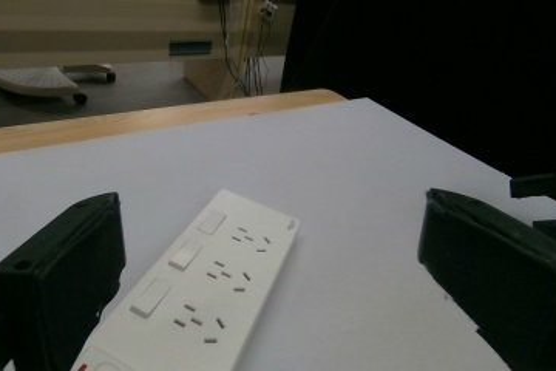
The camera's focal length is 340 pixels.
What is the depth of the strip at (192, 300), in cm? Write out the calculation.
Actual span ≈ 8.5 cm
Edges: (155, 266), (243, 346)
Apparent span = √((243 − 155)² + (346 − 266)²) = 119 px
Distance from the camera = focal length × actual span / apparent span = 340 × 8.5 / 119 = 24.3 cm
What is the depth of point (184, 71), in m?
2.333
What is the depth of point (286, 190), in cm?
39.1
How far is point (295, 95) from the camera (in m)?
0.690
